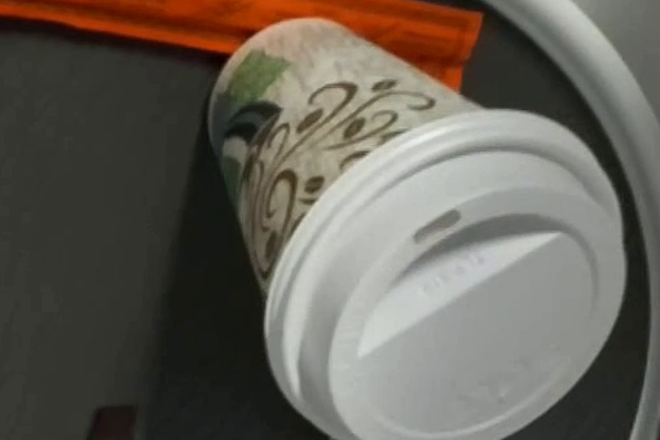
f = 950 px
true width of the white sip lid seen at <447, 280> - 8.9 cm
